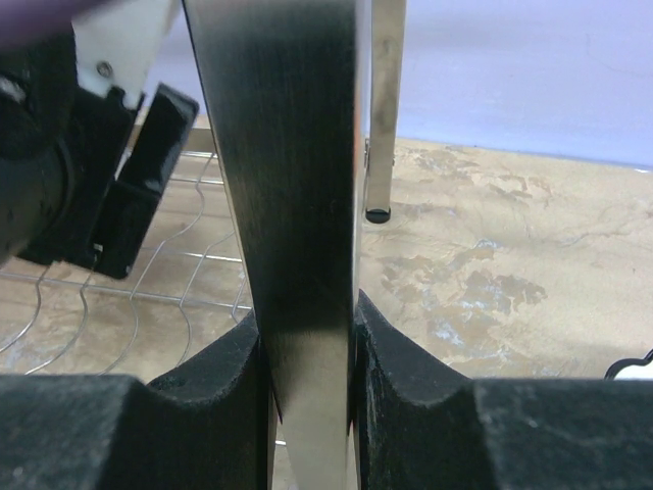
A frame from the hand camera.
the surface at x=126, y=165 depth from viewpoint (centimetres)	20.8
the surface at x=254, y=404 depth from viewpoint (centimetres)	8.0
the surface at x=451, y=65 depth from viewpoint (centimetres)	46.2
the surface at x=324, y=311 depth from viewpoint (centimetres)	8.2
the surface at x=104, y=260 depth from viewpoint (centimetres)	21.7
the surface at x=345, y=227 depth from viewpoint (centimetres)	6.7
